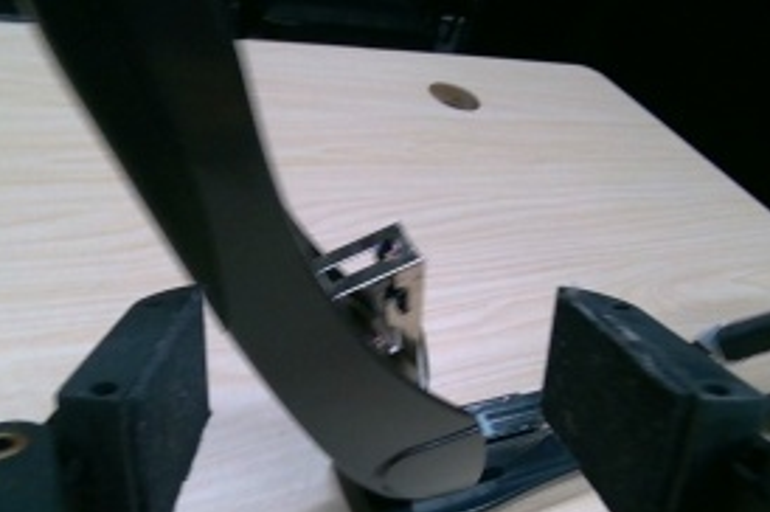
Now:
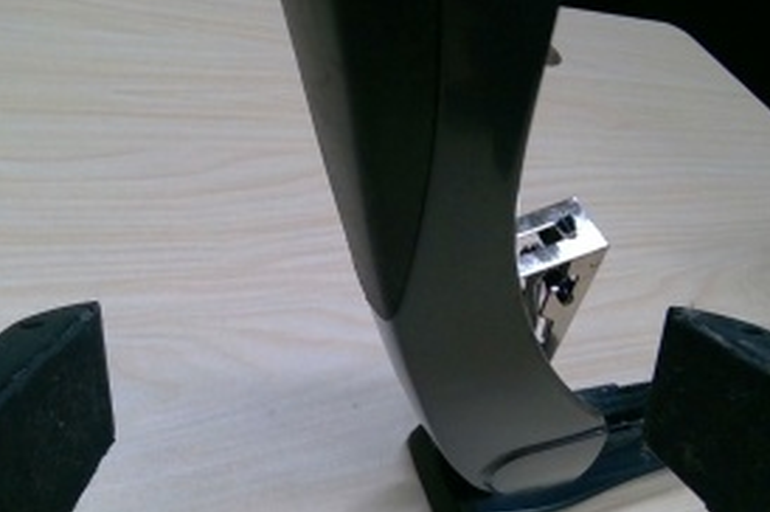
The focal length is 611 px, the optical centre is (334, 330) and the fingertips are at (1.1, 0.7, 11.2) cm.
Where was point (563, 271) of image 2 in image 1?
[393, 285]
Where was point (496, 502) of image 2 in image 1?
[413, 511]
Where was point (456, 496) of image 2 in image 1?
[374, 508]
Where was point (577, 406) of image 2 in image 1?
[443, 404]
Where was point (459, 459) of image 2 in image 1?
[352, 466]
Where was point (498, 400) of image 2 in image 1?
[358, 402]
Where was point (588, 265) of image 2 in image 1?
[410, 278]
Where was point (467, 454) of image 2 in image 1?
[356, 459]
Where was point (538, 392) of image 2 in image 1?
[398, 392]
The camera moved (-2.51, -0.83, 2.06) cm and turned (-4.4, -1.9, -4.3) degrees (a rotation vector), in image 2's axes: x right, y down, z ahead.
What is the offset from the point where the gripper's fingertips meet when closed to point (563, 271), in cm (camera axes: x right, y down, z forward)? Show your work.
Same point in image 1: (393, 285)
Lens distortion: small
With the camera's turn undone = (393, 285) rotated by (4.4, 1.9, 4.3) degrees = (419, 243)
Shift in x = 419 - 563 = -144 px
Pixels from centre = 419 - 334 = 85 px
Depth = (focal length × move right - pixels from centre × move ahead) / shift = (611 × (-2.51) - 85 × 2.06) / (-144) = (-1533.61 - 175.1) / (-144) = -1708.71 / (-144) = 11.9 cm
Right of the camera = (x - centre x) × depth / focal length = (563 - 334) × 11.9 / 611 = 4.5 cm
Down from the camera = (y - centre y) × depth / focal length = (271 - 330) × 11.9 / 611 = -1.1 cm
From the fingertips = (right, down, depth) - fingertips = (4.5, -1.1, 11.9) - (1.1, 0.7, 11.2) = (3.4, -1.8, 0.7) cm
Between the fingers? maybe
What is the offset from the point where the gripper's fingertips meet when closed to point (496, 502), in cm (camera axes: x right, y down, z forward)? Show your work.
Same point in image 1: (413, 511)
Lens distortion: small
With the camera's turn undone = (413, 511) rotated by (4.4, 1.9, 4.3) degrees = (420, 468)
Shift in x = 420 - 496 = -76 px
Pixels from centre = 420 - 334 = 86 px
Depth = (focal length × move right - pixels from centre × move ahead) / shift = (611 × (-2.51) - 86 × 2.06) / (-76) = (-1533.61 - 177.16) / (-76) = -1710.77 / (-76) = 22.5 cm
Right of the camera = (x - centre x) × depth / focal length = (496 - 334) × 22.5 / 611 = 6.0 cm
Down from the camera = (y - centre y) × depth / focal length = (502 - 330) × 22.5 / 611 = 6.3 cm
From the fingertips = (right, down, depth) - fingertips = (6.0, 6.3, 22.5) - (1.1, 0.7, 11.2) = (4.9, 5.6, 11.3) cm
Between the fingers? no
